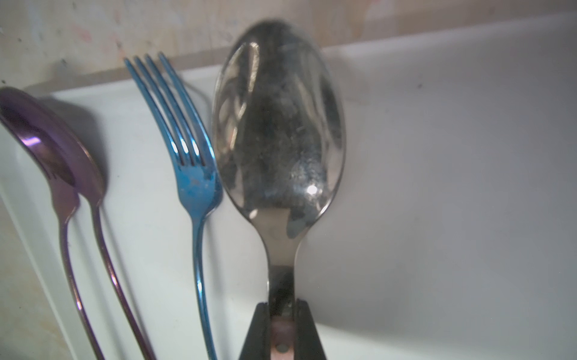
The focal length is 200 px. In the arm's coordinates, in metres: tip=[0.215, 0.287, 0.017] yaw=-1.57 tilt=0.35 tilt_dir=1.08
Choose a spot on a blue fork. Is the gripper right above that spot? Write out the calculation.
Blue fork: pixel (197, 184)
Spot straight below the gripper: (296, 301)
Error right in the image ~ -0.044 m
Error up in the image ~ 0.051 m
Image right, in the arm's axes = (cos(yaw), sin(yaw)) = (cos(-1.57), sin(-1.57)) = (0.001, -1.000)
Image up, in the arm's axes = (-sin(yaw), cos(yaw)) = (1.000, 0.001)
Move = error right * image right + error up * image up = -0.044 * (0.001, -1.000) + 0.051 * (1.000, 0.001) = (0.051, 0.044) m
Target = tip + move = (0.215, 0.287) + (0.051, 0.044) = (0.266, 0.331) m
Length of the move = sqrt(0.051**2 + 0.044**2) = 0.067 m
Lined up (within 0.02 m)? 0.067 >= 0.02, so no
